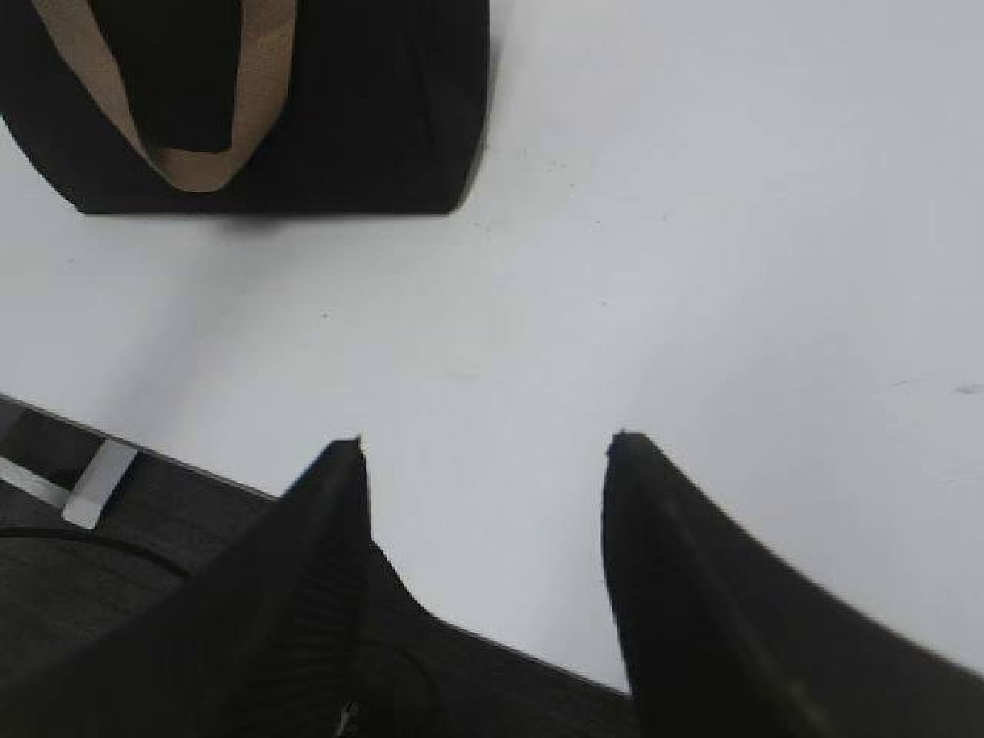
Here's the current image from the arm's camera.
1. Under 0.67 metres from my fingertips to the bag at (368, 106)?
yes
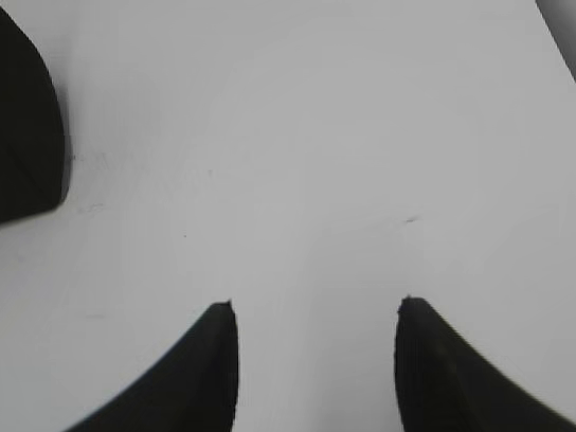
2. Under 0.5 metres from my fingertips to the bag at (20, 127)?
yes
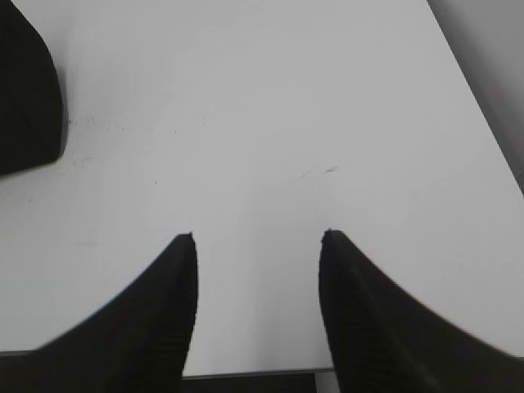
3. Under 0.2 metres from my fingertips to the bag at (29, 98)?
no
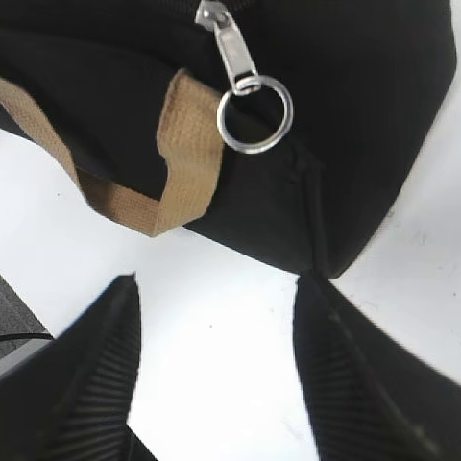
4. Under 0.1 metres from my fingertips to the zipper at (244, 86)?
yes
